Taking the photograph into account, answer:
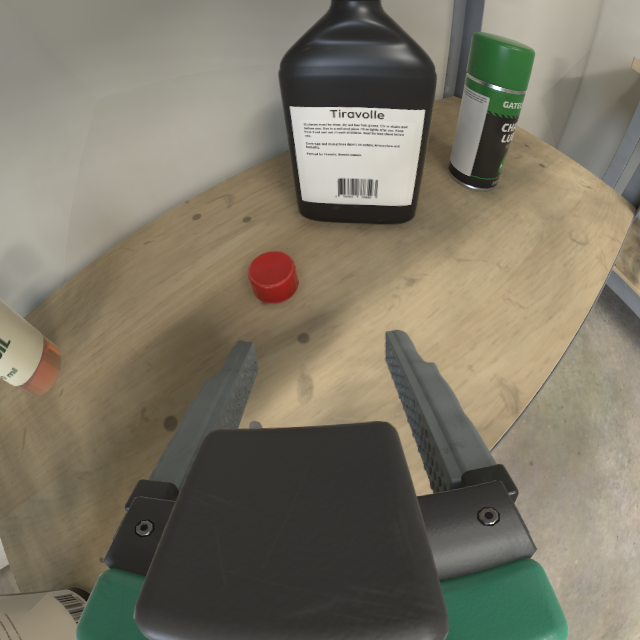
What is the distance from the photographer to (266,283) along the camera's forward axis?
247 millimetres

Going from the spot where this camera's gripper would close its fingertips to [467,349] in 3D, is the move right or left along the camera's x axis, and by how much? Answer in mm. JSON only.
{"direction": "right", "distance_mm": 112}

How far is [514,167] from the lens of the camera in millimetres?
357

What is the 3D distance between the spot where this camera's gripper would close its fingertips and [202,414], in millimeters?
77

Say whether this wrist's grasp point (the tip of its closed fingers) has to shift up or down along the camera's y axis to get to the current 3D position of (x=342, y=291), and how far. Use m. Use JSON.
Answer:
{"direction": "up", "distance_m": 0.039}

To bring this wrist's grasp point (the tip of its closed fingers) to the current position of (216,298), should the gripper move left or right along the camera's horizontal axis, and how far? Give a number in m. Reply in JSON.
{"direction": "left", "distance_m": 0.089}

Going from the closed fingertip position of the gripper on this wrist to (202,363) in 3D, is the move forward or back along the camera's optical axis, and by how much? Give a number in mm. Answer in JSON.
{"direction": "forward", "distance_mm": 72}

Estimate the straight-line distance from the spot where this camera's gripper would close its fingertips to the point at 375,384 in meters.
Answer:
0.07

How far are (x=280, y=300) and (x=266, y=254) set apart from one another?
0.131 ft

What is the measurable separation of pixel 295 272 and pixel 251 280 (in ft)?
0.12

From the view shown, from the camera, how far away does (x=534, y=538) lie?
625 millimetres

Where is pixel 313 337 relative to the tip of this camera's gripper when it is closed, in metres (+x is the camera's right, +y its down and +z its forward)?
(-0.005, -0.003, 0.078)

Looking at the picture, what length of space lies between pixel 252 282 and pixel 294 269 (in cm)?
3.4

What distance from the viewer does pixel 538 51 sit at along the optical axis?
52.9cm

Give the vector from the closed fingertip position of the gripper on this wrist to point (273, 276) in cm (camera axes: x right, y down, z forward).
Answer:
(-3.6, -5.0, 8.3)

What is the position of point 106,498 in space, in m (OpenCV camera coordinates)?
(-0.161, 0.134, 0.184)

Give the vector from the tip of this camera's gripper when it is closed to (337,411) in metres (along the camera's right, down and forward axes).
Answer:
(0.012, 0.046, 0.047)

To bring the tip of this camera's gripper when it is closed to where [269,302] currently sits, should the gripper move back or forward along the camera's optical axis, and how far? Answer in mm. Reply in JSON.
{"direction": "forward", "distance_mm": 95}

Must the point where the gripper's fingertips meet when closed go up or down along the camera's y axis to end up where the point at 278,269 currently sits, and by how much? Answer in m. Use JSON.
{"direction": "up", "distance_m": 0.056}

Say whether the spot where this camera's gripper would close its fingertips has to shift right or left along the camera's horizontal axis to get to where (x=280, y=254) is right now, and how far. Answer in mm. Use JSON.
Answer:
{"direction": "left", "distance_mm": 32}
